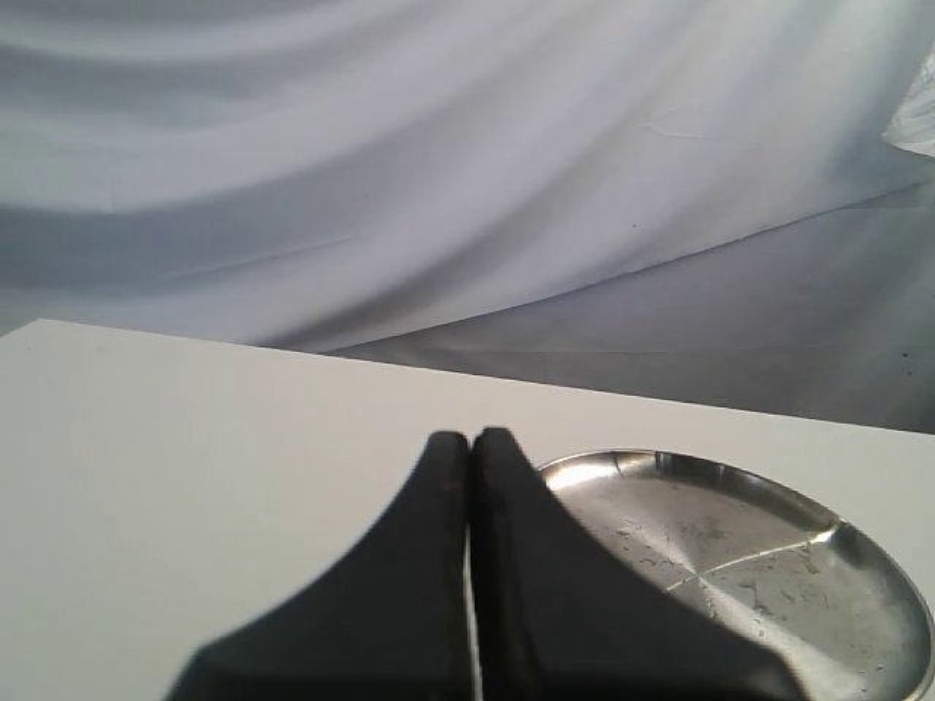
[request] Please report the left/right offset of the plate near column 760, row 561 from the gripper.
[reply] right by 19.5 centimetres
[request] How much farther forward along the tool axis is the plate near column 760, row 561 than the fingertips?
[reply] 29.5 centimetres
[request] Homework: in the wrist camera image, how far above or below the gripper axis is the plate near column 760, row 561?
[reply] down by 25.0 centimetres
